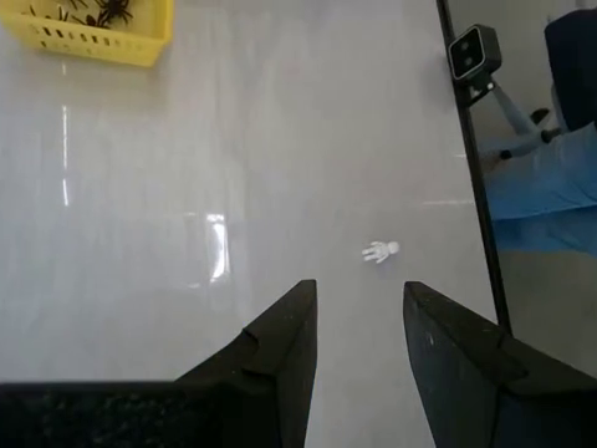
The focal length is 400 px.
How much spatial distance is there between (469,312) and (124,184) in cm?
29.2

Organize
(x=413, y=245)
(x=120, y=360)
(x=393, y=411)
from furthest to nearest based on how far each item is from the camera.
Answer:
1. (x=413, y=245)
2. (x=393, y=411)
3. (x=120, y=360)

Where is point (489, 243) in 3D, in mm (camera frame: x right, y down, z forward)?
(206, 21, 421)

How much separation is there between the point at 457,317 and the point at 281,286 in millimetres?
268

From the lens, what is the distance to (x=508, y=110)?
1485 mm

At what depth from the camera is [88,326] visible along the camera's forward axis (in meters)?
0.292

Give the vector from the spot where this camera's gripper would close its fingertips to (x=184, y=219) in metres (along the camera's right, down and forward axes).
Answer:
(-0.107, -0.024, 0.218)

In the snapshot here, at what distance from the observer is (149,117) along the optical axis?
33.1cm

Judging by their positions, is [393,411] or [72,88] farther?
[393,411]

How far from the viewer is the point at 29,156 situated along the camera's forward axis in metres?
0.299

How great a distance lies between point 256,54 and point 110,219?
0.193m

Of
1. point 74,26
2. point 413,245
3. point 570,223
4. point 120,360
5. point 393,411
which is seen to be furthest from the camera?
point 570,223

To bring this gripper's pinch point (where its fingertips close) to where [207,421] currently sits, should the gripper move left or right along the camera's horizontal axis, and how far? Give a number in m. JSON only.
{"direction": "left", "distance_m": 0.026}

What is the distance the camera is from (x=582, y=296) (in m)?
1.577

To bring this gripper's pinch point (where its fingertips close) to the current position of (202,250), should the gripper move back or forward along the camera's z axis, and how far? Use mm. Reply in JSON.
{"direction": "forward", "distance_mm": 218}

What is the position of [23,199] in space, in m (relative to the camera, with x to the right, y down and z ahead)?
(-0.192, -0.017, 0.293)

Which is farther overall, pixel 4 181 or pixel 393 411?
pixel 393 411

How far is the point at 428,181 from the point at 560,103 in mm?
852

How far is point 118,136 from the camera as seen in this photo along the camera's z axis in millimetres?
321

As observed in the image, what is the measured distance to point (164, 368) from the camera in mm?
303

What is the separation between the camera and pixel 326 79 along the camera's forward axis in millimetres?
391

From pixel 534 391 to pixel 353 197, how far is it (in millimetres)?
331

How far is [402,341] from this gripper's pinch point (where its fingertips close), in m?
0.287

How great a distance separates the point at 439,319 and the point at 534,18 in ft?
7.154

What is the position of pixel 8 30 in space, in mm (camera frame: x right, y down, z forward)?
(-212, -142, 309)

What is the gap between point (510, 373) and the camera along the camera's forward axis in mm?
58

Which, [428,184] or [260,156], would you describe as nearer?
[260,156]
